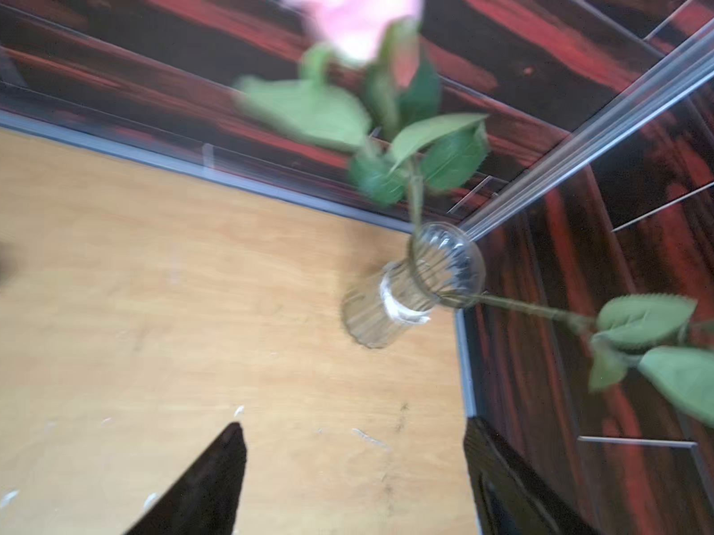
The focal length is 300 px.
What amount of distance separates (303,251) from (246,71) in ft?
0.816

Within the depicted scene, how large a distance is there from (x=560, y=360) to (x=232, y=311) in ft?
1.567

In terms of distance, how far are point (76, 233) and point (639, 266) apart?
0.717 metres

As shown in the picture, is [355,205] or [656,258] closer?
[656,258]

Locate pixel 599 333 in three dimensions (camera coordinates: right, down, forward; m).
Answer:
(0.192, 0.049, 0.243)

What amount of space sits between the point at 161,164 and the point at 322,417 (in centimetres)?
43.6

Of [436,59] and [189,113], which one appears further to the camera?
[189,113]

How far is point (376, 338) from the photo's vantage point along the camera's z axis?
44.6 cm

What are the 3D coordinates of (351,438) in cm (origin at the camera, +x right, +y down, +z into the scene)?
(-0.7, 22.4, 42.2)

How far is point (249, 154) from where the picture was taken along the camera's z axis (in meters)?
0.473

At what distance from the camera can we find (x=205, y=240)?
44.3 centimetres

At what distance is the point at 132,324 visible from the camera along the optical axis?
1.205 ft

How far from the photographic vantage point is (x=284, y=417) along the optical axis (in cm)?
39.8

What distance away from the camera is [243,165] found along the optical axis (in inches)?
19.36

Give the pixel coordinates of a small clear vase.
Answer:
[403,296]

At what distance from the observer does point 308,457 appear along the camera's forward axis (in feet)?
1.287

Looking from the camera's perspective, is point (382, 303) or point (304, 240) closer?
point (382, 303)

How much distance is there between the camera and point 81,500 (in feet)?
0.970
